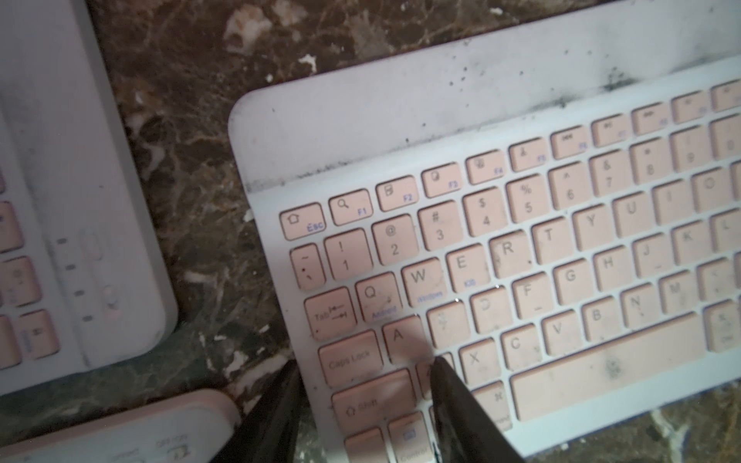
Planning a pinch grasp on the Shift key at (382, 399): how wide is it? 1.4 cm
Actual length of the Shift key at (382, 399), please. 2.8 cm
How far away does the Shift key at (382, 399) sit from the point where this was shot? 9.1 cm
